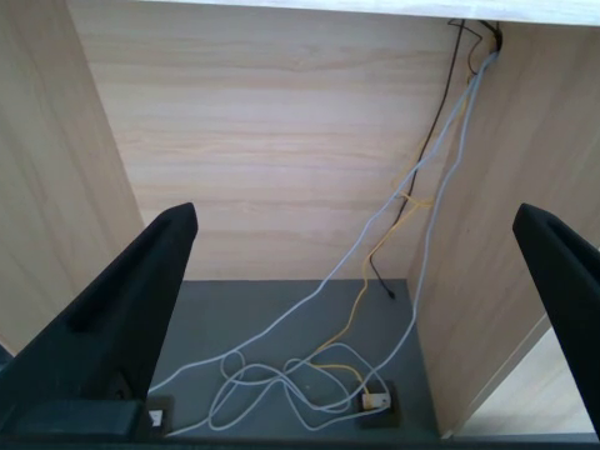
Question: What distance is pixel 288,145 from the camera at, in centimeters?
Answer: 90.3 cm

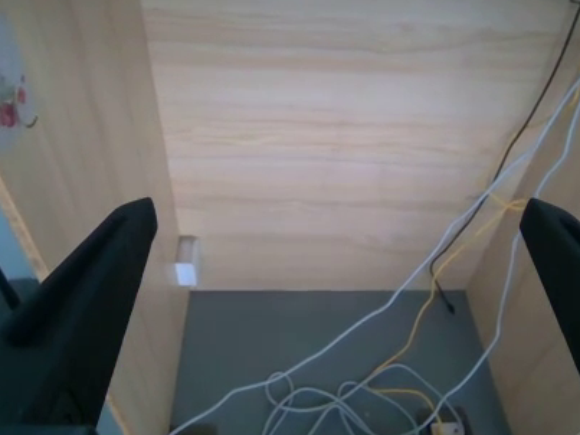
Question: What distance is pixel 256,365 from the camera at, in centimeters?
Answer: 106.0 cm

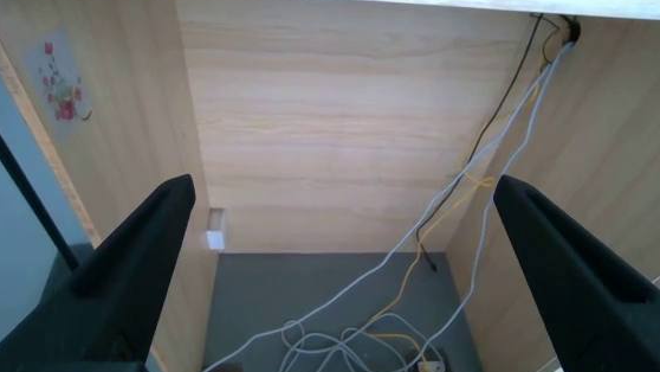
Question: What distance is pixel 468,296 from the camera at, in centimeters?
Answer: 109.4 cm

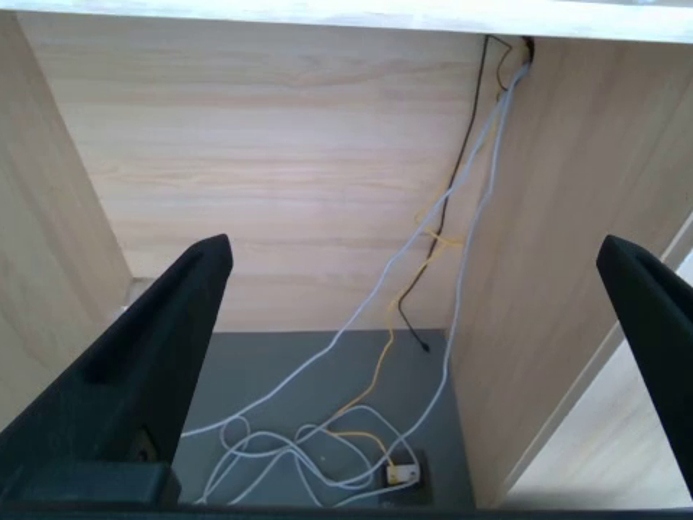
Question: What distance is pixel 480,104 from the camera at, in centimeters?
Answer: 78.4 cm

